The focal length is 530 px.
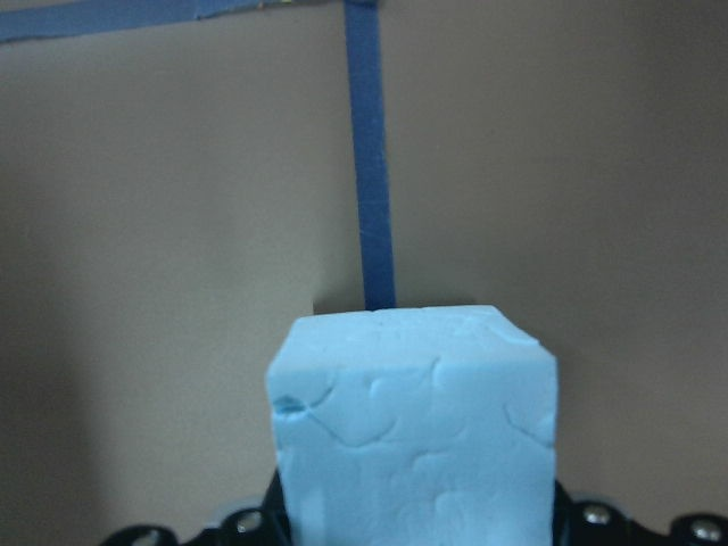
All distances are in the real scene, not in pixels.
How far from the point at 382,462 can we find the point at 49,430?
137 millimetres

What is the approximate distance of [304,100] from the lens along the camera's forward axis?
0.159 m

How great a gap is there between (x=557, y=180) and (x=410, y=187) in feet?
0.143

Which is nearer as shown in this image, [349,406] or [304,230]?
[349,406]

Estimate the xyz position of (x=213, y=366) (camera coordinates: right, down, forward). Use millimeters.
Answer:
(-51, 31, 177)

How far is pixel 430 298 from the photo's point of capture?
0.166 m

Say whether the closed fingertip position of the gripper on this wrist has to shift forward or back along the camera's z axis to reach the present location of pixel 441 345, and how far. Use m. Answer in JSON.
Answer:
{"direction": "back", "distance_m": 0.034}

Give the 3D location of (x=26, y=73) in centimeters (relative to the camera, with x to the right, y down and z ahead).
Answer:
(-10.7, -6.4, 16.5)

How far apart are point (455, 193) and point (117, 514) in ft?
0.540

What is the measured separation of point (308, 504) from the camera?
11.7 cm

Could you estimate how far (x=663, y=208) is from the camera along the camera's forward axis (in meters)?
0.155

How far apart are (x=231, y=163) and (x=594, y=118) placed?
0.109 meters

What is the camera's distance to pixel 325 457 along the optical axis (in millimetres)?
115

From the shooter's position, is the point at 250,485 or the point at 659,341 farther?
the point at 250,485

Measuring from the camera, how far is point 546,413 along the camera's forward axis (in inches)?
4.45

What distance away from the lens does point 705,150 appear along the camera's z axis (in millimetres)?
152

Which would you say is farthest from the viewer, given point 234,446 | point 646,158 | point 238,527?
point 234,446

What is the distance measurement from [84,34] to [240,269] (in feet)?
0.282

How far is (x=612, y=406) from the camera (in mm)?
167

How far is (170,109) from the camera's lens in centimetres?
16.3

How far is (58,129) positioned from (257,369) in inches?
3.93

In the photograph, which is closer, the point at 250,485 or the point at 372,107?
the point at 372,107

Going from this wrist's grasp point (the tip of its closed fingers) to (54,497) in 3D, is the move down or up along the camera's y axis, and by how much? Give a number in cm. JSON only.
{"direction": "down", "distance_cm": 2.4}

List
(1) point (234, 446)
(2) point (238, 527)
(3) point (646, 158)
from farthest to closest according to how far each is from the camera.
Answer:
1. (1) point (234, 446)
2. (3) point (646, 158)
3. (2) point (238, 527)

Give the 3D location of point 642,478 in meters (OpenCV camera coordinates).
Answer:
(0.090, 0.066, 0.170)

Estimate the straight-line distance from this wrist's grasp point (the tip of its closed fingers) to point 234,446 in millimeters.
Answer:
61

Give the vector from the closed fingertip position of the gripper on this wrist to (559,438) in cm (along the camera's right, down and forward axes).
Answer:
(5.1, -0.5, 1.1)
